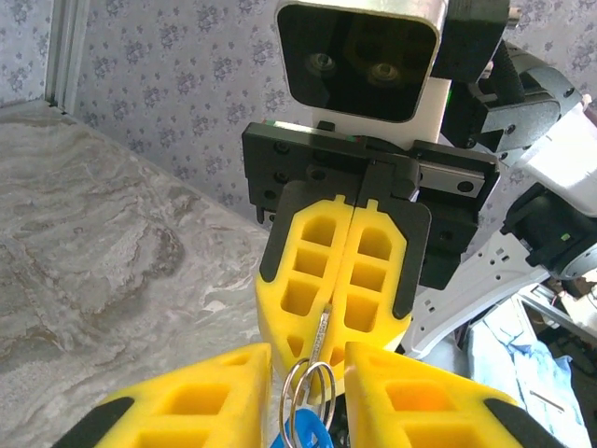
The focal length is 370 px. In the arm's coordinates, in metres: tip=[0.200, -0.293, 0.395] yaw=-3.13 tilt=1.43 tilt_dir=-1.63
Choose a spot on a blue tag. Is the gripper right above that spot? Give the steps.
Blue tag: pixel (312, 433)
Going straight down, the gripper lands at: (292, 381)
Gap right in the image: about 0.013 m
Gap up in the image: about -0.005 m
Image right, in the arm's axes = (cos(yaw), sin(yaw)) = (cos(-3.13), sin(-3.13)) = (-1.000, -0.012)
Image up, in the arm's axes = (-sin(yaw), cos(yaw)) = (0.012, -1.000)
Move = gap right * image right + gap up * image up = 0.013 * (-1.000, -0.012) + (-0.005) * (0.012, -1.000) = (-0.013, 0.005) m
Target = tip + move = (0.200, -0.293) + (-0.013, 0.005) = (0.187, -0.288) m
Distance to move = sqrt((-0.013)^2 + 0.005^2) = 0.014 m
Lined up (within 0.02 m)? 0.014 < 0.02, so yes
